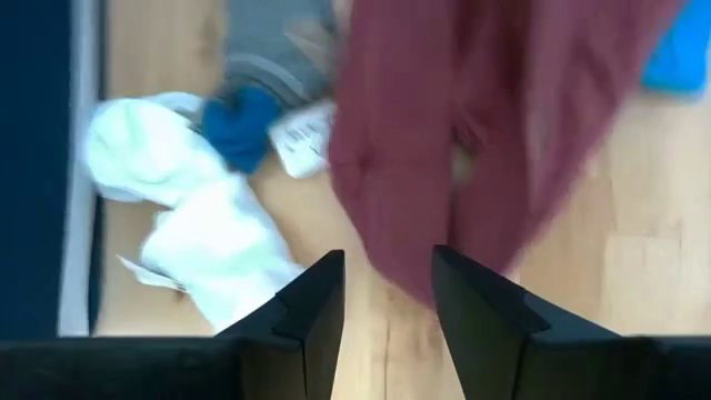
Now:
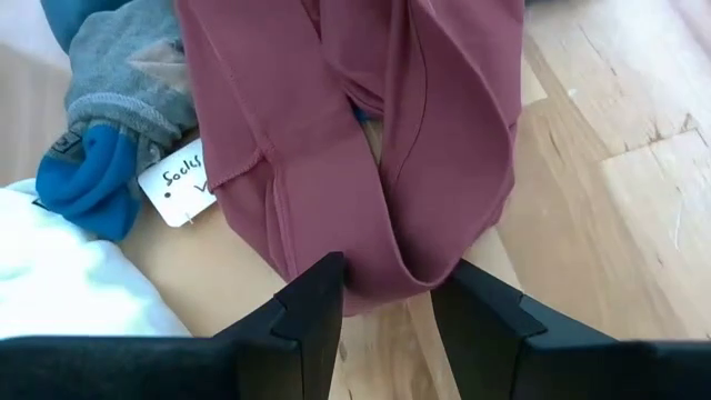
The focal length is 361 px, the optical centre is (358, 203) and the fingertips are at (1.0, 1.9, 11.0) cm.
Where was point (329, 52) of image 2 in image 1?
[458, 95]
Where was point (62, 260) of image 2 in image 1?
[212, 185]
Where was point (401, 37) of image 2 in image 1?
[517, 119]
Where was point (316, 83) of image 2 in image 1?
[436, 115]
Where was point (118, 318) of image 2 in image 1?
[244, 241]
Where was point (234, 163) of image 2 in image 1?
[351, 151]
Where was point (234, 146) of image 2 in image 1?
[355, 139]
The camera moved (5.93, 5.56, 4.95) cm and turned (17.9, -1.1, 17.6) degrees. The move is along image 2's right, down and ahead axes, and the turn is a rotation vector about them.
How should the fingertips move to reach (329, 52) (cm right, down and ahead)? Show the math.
Same point in image 1: (458, 95)
Lens distortion: small
Corrected for the turn = (458, 95) rotated by (-17.9, 1.1, -17.6) degrees = (441, 184)
Shift in y = 184 − 52 = 132 px
Pixels from centre = 184 − 203 = -19 px
Depth = (focal length × move down − pixels from centre × move ahead) / shift = (361 × 5.56 − (-19) × 4.95) / 132 = (2007.16 − (-94.05)) / 132 = 2101.21 / 132 = 15.9 cm
Right of the camera = (x − centre x) × depth / focal length = (329 − 358) × 15.9 / 361 = -1.3 cm
Down from the camera = (y − centre y) × depth / focal length = (52 − 203) × 15.9 / 361 = -6.7 cm
Offset = (right, down, depth) − fingertips = (-1.3, -6.7, 15.9) − (1.0, 1.9, 11.0) = (-2.3, -8.6, 4.9) cm
Would closing now pinch that exact spot? no
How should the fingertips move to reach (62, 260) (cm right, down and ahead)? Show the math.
Same point in image 1: (212, 185)
Lens distortion: small
Corrected for the turn = (212, 185) rotated by (-17.9, 1.1, -17.6) degrees = (232, 345)
Shift in x = 232 − 62 = 170 px
Pixels from centre = 232 − 358 = -126 px
Depth = (focal length × move right − pixels from centre × move ahead) / shift = (361 × 5.93 − (-126) × 4.95) / 170 = (2140.73 − (-623.7)) / 170 = 2764.43 / 170 = 16.3 cm
Right of the camera ≈ -13.6 cm
Down from the camera ≈ 2.6 cm
Offset = (right, down, depth) − fingertips = (-13.6, 2.6, 16.3) − (1.0, 1.9, 11.0) = (-14.6, 0.7, 5.3) cm
Would closing now pinch that exact spot? no
